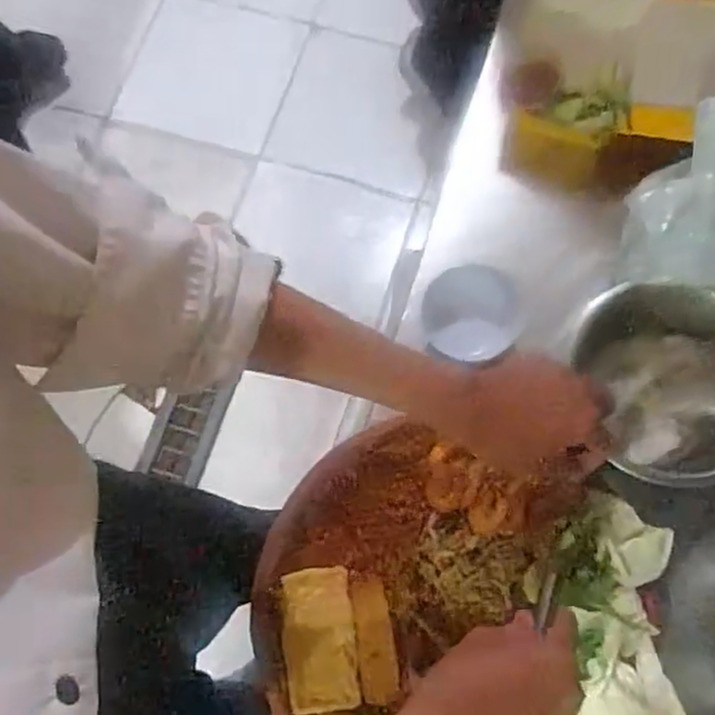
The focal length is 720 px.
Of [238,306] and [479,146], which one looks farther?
[479,146]

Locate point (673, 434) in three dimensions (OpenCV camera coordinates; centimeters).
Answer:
(27.7, 6.7, 61.4)

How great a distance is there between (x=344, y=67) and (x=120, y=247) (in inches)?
69.10

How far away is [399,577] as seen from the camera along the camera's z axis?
0.600 m

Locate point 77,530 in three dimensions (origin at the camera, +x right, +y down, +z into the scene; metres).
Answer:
(-0.139, 0.087, 0.359)

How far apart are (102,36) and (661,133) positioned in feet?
6.196

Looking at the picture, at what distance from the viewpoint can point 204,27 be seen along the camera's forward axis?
2.054 m

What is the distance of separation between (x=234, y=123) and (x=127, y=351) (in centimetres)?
195.4

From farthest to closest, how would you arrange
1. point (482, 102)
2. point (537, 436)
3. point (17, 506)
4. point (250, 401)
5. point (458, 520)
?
point (250, 401)
point (482, 102)
point (458, 520)
point (537, 436)
point (17, 506)

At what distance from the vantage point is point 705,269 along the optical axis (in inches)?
22.45

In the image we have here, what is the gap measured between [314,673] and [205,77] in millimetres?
1939

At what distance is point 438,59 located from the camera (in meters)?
1.883

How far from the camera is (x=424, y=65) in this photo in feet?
6.212

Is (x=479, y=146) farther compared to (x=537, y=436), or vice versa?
(x=479, y=146)

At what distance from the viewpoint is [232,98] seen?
2166mm

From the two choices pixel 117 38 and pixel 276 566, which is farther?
pixel 117 38

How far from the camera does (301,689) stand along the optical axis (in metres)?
0.546

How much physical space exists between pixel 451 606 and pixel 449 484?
10.3 cm

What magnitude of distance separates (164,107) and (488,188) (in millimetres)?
1704

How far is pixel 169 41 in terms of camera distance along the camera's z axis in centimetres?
210.8

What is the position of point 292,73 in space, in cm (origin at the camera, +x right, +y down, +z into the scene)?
(-17.1, -76.1, 202.5)

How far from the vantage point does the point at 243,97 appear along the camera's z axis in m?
2.154

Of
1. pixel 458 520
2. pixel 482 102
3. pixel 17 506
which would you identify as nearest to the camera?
pixel 17 506
